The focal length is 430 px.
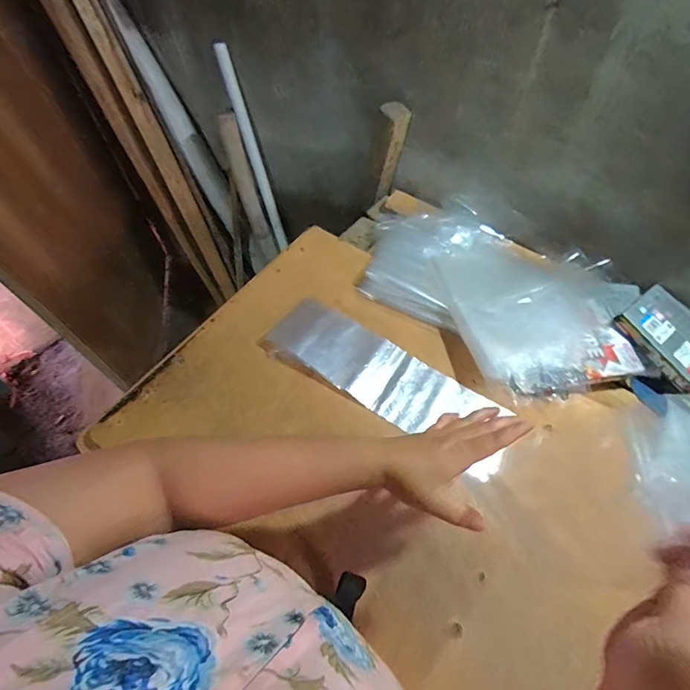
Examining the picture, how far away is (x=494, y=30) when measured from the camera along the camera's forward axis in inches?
23.20

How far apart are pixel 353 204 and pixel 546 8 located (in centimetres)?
52.8

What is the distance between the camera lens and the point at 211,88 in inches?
43.61

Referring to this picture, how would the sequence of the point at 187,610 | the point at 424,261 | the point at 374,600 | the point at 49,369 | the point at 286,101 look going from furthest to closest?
the point at 49,369
the point at 286,101
the point at 424,261
the point at 374,600
the point at 187,610

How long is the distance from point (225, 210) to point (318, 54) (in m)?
0.641

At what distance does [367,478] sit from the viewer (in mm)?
391

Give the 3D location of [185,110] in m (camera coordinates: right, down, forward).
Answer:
(-0.433, -0.637, 1.167)

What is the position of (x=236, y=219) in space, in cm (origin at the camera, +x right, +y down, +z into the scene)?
(-34.3, -39.7, 136.4)

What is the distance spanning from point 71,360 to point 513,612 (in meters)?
1.787

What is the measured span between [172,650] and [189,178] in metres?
1.381

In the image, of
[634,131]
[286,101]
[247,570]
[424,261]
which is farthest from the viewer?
[286,101]

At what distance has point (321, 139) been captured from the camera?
1.000 metres

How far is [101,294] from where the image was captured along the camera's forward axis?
1123 millimetres

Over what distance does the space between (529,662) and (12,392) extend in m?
1.851

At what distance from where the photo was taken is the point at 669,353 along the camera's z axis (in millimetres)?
635

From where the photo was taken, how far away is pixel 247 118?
1.031m

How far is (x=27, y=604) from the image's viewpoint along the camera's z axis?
208mm

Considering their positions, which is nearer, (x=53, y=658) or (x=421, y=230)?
(x=53, y=658)

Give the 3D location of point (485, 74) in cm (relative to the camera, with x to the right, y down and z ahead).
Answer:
(21.0, -40.6, 64.5)

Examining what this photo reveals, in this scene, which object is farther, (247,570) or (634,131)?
(634,131)

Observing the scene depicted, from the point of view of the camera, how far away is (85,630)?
0.686 feet

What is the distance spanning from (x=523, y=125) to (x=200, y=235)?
1.168m

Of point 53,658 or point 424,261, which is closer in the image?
point 53,658
